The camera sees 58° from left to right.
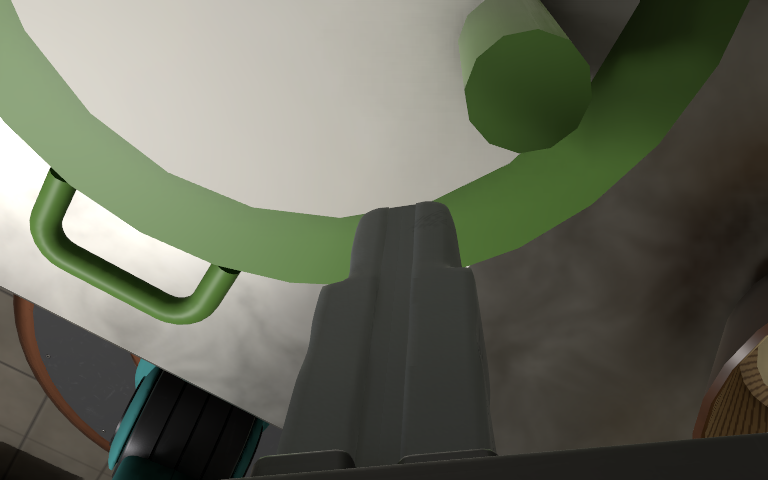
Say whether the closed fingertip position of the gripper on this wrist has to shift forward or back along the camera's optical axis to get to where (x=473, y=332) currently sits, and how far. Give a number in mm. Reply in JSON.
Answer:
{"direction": "back", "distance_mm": 49}

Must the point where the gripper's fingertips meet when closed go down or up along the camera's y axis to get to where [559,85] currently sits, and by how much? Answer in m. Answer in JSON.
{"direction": "up", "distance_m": 0.032}

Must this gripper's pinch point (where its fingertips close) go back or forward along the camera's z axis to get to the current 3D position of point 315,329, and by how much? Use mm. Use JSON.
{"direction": "back", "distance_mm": 41}

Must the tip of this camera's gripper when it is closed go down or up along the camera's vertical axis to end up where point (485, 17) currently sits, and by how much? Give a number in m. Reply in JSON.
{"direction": "up", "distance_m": 0.052}

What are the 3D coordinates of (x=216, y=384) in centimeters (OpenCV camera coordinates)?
(-10.9, 9.4, 44.8)

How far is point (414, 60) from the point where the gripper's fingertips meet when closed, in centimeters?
5.7

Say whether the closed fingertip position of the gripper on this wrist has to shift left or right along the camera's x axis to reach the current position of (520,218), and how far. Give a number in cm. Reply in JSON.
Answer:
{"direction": "right", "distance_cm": 3.7}

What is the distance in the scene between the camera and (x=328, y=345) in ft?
0.351

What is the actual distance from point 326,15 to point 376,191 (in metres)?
0.052

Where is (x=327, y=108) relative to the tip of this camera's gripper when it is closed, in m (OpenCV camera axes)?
(-0.022, -0.037, 0.038)

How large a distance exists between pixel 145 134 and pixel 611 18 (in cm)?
13.1

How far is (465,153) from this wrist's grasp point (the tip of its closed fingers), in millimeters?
52

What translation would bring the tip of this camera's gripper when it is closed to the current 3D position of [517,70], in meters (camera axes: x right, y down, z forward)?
(0.021, -0.035, -0.014)

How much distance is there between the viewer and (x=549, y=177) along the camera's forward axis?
0.207 m

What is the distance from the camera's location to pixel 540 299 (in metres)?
0.400

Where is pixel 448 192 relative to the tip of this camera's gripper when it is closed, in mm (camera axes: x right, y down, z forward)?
(13, -15, 48)

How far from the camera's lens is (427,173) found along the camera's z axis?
19.8 centimetres

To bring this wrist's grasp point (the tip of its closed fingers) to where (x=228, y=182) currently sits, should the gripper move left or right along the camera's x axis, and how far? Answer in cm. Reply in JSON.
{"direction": "left", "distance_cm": 5.2}

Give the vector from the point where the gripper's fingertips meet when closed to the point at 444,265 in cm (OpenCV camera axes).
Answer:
(0.5, 0.4, -3.0)

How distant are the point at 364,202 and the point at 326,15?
0.054 metres
